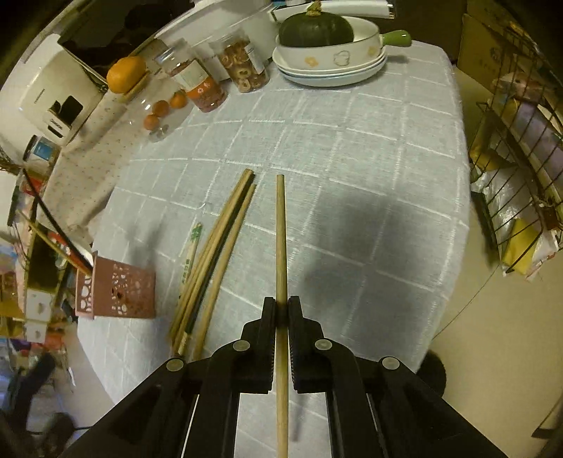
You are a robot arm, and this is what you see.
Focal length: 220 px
Where along the depth axis is the grey checked tablecloth at (x=352, y=148), counting from the camera? In cm, please. Roughly is fine.
Answer:
around 21 cm
How far off is the surface at (x=417, y=336) from whoever took this picture? In cm, please. Roughly is fine.
Answer:
around 15 cm
is the camera less than 45 cm away from the surface at (x=180, y=292)
True or false?
Answer:
true
